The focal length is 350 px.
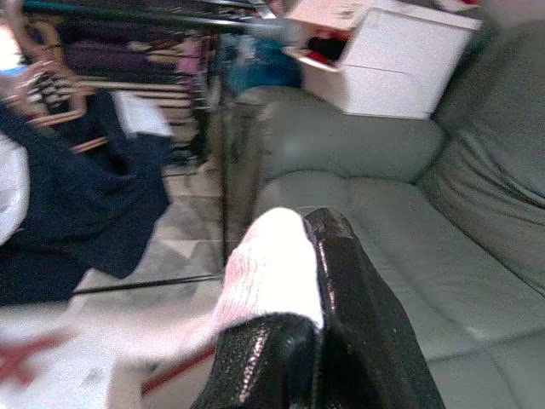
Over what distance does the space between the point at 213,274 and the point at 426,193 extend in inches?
27.78

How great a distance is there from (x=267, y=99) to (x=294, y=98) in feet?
0.257

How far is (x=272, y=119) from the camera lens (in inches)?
36.11

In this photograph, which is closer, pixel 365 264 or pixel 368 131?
pixel 365 264

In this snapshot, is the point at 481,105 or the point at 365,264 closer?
the point at 365,264

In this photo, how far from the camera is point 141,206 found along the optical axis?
0.515m

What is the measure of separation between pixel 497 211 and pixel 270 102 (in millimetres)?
656

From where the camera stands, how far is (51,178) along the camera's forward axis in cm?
37.6

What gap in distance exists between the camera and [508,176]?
841 mm

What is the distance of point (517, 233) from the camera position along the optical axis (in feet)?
2.690

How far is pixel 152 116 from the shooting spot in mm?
528

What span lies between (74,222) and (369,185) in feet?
2.423

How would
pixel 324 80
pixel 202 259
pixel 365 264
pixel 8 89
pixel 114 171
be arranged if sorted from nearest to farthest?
pixel 365 264 < pixel 8 89 < pixel 114 171 < pixel 324 80 < pixel 202 259

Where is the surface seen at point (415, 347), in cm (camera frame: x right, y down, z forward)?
(2.5, 2.5, 6.2)

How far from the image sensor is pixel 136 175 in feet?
1.466

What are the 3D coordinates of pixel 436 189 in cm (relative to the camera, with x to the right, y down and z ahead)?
(45.4, -4.5, 95.8)

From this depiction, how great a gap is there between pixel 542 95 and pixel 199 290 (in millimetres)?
1068

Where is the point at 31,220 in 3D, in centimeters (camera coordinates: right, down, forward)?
(-25.9, 1.5, 36.4)

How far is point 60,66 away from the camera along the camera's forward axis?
38.7 cm

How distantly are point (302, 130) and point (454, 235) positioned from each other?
0.468 meters

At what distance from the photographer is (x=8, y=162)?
342mm

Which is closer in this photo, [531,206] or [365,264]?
[365,264]

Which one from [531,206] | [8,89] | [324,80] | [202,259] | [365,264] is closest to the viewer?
[365,264]
